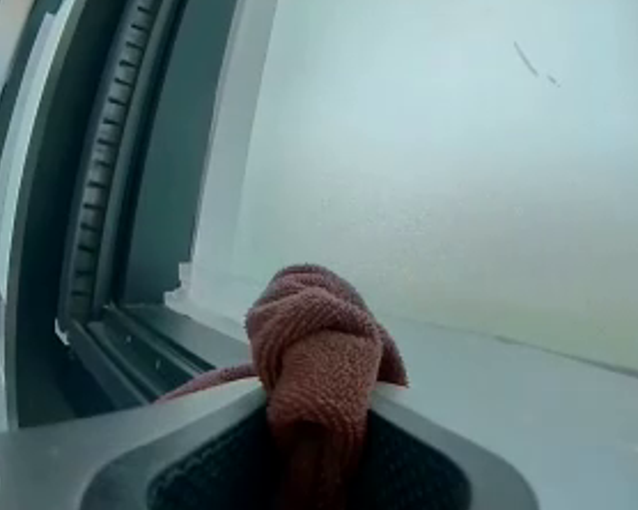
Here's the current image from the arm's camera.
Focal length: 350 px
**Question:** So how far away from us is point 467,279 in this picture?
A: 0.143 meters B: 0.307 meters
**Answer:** A

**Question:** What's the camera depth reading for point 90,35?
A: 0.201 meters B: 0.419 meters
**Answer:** A

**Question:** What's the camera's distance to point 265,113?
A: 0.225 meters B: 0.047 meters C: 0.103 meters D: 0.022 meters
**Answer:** A

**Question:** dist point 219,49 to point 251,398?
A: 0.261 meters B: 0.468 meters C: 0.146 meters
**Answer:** A

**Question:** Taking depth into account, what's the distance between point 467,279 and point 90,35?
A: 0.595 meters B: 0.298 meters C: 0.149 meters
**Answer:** B

